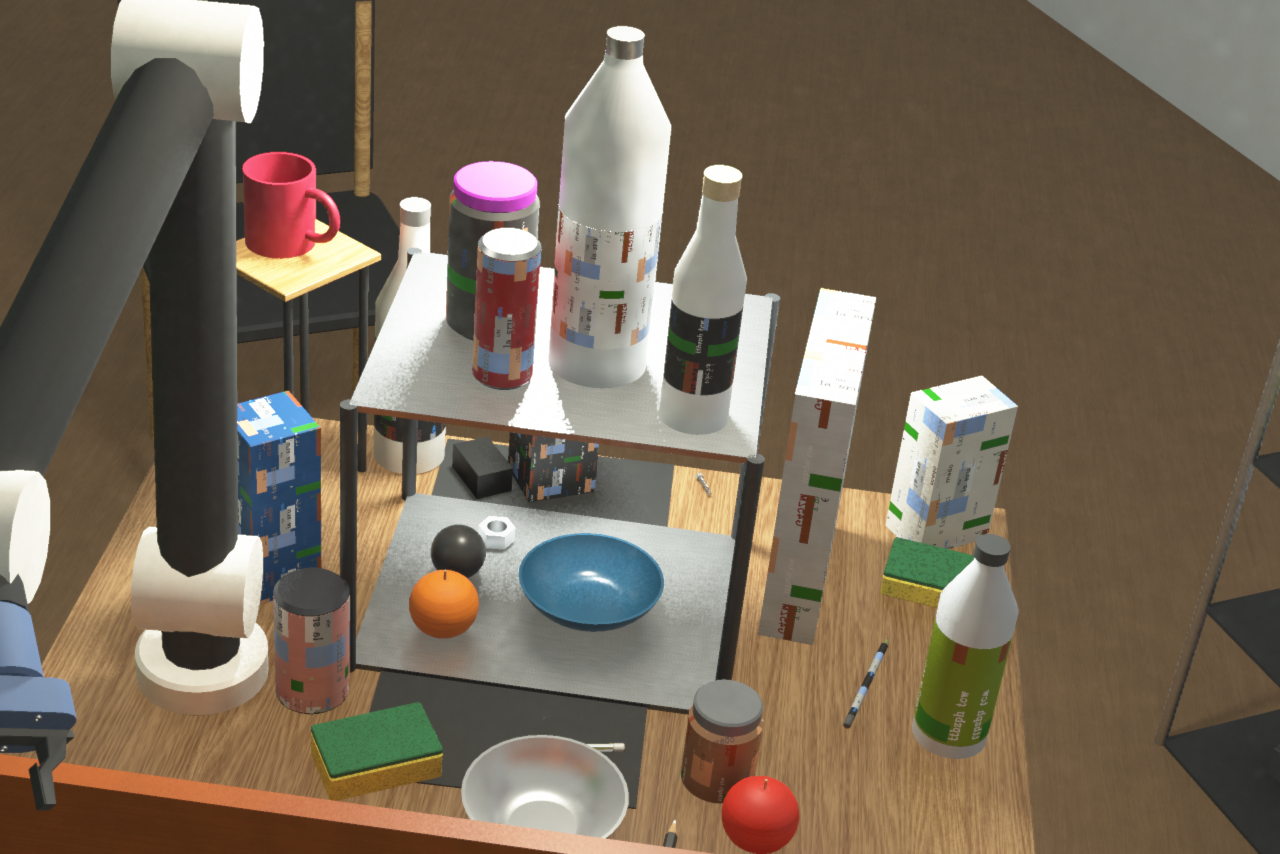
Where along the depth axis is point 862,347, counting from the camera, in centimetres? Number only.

183

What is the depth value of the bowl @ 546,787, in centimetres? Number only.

169

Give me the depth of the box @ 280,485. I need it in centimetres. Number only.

181

